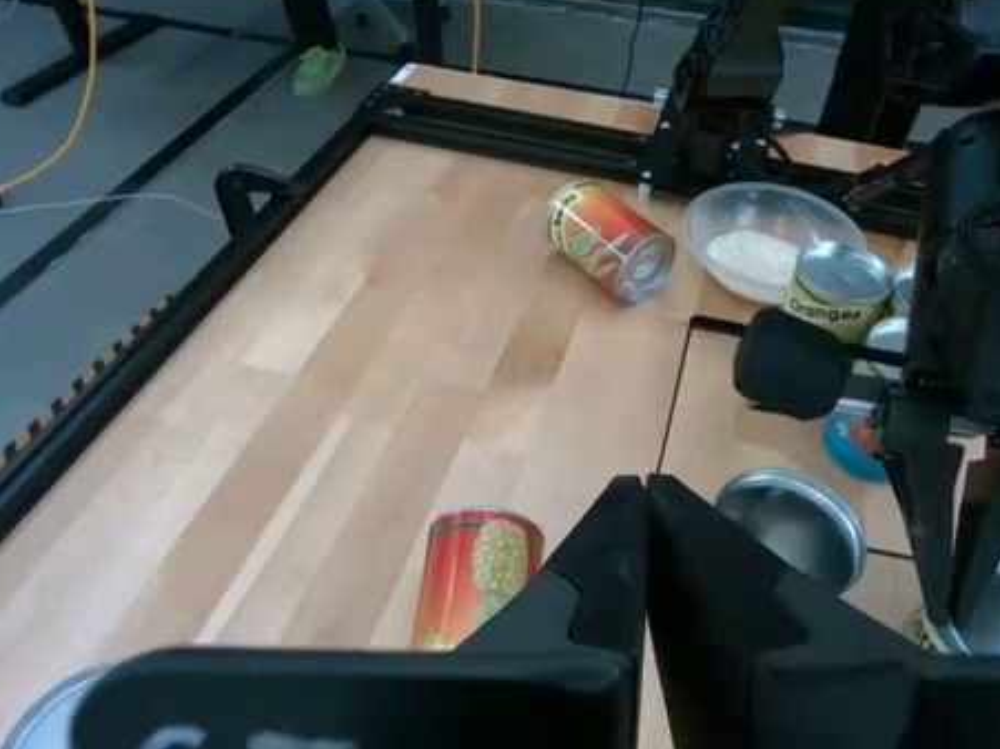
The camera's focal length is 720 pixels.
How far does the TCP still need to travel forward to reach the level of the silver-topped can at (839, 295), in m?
Something like 0.391 m.
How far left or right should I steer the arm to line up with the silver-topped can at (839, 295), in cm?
Just about 17.4 cm right.
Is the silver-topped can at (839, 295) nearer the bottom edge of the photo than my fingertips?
No.
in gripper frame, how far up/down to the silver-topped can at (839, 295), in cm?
Go 6.1 cm down.
